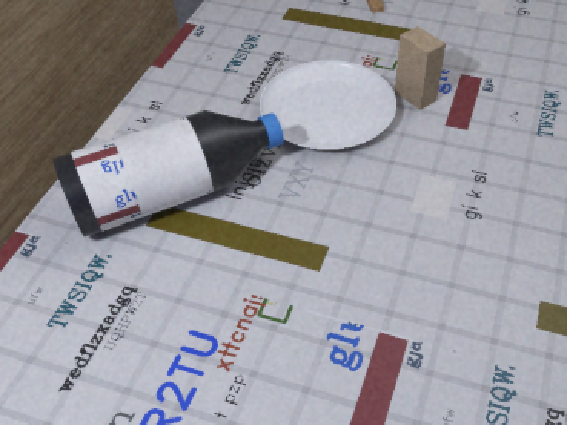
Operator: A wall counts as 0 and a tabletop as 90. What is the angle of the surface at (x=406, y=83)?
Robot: 0°
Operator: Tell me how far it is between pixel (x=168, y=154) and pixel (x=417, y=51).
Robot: 9.9 in
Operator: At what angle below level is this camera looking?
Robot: 49°
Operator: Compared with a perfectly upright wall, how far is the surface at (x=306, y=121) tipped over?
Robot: 90°
